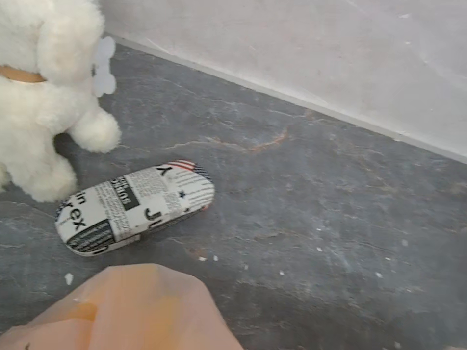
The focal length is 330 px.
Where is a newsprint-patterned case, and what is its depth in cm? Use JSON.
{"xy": [135, 211], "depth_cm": 31.0}
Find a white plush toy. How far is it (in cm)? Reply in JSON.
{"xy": [19, 62], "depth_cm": 23.7}
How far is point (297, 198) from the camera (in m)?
0.406
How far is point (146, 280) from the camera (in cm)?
23.4
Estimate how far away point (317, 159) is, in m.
0.446
